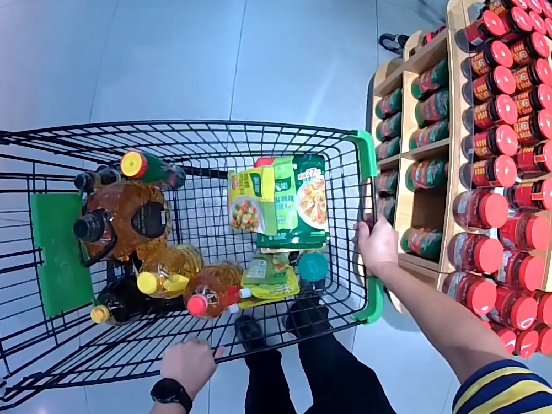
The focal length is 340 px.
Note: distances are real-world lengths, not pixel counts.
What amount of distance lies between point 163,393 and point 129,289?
0.308m

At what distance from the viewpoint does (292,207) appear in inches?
29.79

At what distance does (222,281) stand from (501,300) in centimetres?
61.3

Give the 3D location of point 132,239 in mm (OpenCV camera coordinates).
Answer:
(-294, 62, 653)

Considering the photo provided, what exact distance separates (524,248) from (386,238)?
1.161 feet

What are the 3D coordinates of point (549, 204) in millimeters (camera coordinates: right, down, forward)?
(566, -25, 535)

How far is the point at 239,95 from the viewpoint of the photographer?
1283mm

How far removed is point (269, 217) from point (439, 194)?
508 millimetres

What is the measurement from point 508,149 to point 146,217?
0.785m

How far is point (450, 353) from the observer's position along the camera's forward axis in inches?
13.72

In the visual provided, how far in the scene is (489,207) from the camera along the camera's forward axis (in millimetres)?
588

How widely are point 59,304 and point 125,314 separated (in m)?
0.151

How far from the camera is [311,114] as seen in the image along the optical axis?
1.291 m

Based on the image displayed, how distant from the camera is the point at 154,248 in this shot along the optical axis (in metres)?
0.772

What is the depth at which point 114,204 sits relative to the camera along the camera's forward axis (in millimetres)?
616

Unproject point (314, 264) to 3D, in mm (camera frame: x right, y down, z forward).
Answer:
(90, 133, 783)

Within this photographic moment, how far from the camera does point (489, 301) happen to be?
0.584m

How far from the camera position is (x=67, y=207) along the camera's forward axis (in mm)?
644
